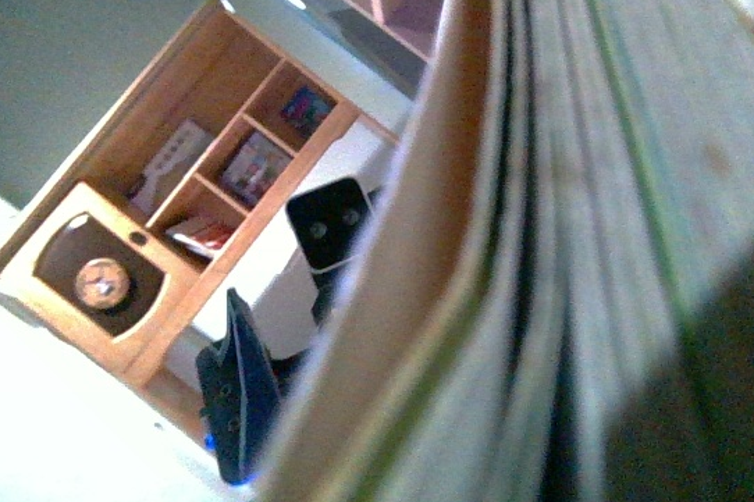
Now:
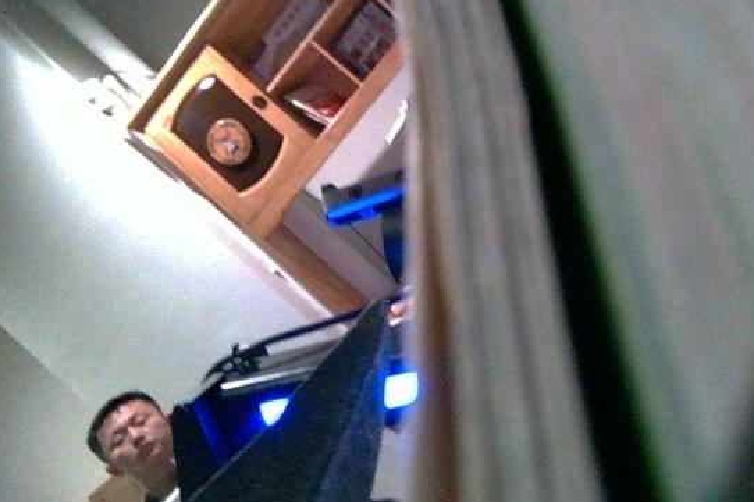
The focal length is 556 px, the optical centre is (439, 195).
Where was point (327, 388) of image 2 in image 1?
on the gripper
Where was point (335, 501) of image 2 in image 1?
on the gripper
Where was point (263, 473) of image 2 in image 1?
on the gripper
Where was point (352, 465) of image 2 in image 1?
on the gripper
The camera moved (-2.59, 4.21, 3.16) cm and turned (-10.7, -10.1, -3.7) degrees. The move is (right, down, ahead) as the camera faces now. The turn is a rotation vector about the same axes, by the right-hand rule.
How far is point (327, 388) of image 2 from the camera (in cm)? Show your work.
Same point in image 1: it moves with the camera, so can't triangulate
Estimated depth ≈ 7.6 cm
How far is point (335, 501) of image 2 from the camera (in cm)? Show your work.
Same point in image 1: it moves with the camera, so can't triangulate
Estimated depth ≈ 7.1 cm
